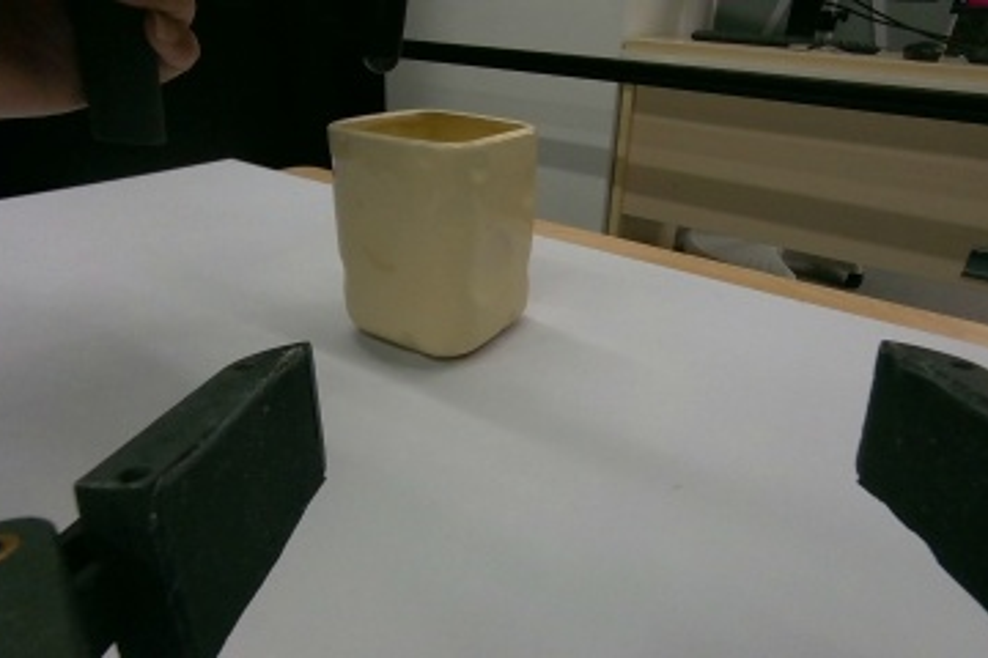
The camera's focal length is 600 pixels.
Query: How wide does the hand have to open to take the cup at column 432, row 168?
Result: Somewhere near 9.7 cm.
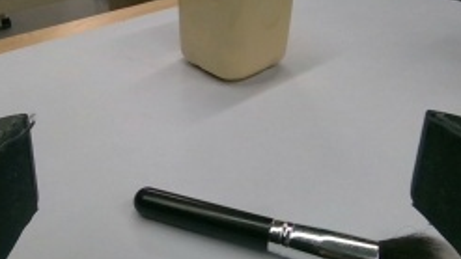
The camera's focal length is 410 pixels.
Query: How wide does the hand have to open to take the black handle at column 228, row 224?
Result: Somewhere near 1.6 cm.
